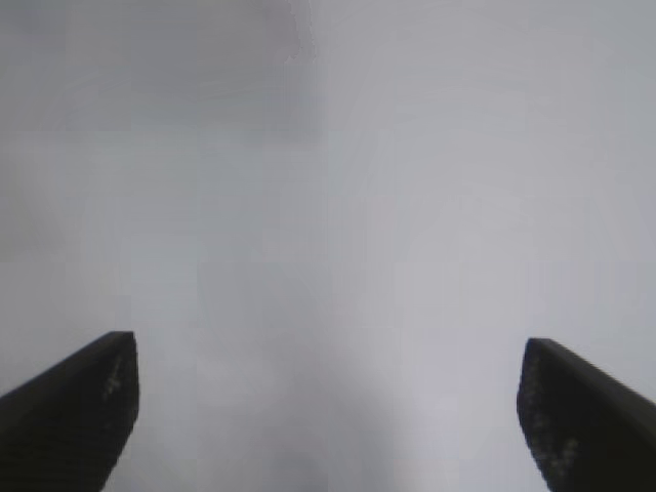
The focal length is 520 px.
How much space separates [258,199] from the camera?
0.258 meters

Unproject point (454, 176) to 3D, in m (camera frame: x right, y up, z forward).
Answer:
(0.061, 0.028, 0.260)

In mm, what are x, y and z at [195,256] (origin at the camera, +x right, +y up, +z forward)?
(-69, -11, 266)

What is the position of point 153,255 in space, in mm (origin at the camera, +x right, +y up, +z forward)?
(-89, -11, 265)

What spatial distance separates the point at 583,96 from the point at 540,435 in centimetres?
19.1

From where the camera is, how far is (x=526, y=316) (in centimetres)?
28.4

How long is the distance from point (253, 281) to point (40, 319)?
0.111 metres

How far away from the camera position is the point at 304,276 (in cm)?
27.2

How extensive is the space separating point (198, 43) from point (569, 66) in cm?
17.0

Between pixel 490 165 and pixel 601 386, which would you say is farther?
pixel 490 165

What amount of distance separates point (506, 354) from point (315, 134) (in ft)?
0.522

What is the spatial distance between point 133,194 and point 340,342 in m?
0.131

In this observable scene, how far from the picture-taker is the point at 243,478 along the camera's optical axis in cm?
30.9

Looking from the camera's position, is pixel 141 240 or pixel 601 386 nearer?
pixel 601 386

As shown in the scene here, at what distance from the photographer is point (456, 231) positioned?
268 mm

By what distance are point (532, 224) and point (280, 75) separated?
0.477ft

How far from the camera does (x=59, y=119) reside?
242 millimetres

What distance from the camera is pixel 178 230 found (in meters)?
0.261

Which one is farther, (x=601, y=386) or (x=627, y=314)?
(x=627, y=314)

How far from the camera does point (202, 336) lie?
28.0cm

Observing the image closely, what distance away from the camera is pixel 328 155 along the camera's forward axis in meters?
0.254
